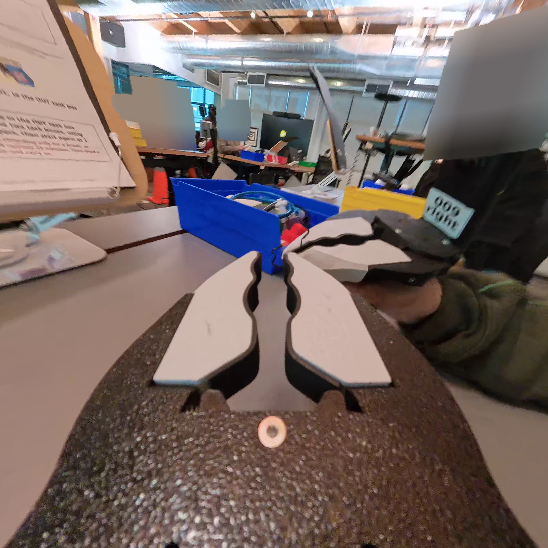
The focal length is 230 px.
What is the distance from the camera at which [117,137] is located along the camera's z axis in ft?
1.034

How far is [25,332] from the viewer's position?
21.3 centimetres

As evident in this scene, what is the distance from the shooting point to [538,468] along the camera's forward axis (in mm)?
173

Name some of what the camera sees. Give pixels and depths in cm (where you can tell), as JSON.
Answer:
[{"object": "wire", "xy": [274, 253]}, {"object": "yellow bin", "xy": [382, 201], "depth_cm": 69.2}, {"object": "blue bin", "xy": [225, 219], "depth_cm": 39.8}]

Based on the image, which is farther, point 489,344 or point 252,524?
point 489,344

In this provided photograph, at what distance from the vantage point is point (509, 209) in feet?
2.457

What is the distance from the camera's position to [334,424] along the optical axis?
5.0 cm

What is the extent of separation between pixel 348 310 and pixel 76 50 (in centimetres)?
45.4

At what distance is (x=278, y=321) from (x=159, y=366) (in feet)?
0.722

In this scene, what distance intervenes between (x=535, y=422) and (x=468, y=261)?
0.818 metres

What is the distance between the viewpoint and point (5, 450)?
0.138 metres

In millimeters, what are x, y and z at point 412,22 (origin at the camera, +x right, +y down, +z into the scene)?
(2316, -4191, 3835)

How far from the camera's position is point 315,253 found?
0.525ft

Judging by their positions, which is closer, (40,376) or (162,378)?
(162,378)

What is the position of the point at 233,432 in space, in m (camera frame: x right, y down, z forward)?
(-0.009, 0.034, 0.049)

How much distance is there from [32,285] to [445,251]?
43.1cm

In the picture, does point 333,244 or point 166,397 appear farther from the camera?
point 333,244

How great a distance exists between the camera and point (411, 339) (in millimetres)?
235
